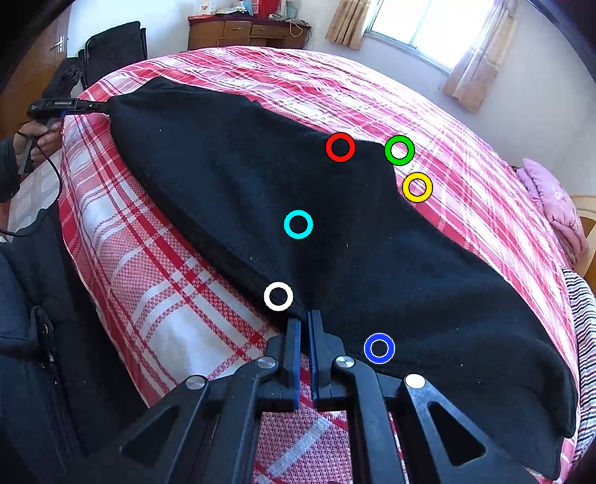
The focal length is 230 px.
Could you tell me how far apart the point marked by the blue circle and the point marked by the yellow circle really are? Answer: 21.5 centimetres
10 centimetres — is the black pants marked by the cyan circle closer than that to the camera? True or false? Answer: False
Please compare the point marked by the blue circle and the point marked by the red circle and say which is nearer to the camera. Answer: The point marked by the blue circle, I think.
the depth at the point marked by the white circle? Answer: 12.4 centimetres or so.
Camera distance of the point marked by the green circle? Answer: Around 30.4 centimetres.
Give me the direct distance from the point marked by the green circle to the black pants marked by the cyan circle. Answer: Roughly 25.6 centimetres in a straight line.
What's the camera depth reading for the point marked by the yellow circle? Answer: 25.1 centimetres, roughly.
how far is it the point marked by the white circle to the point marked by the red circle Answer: Roughly 13.4 centimetres in a straight line.
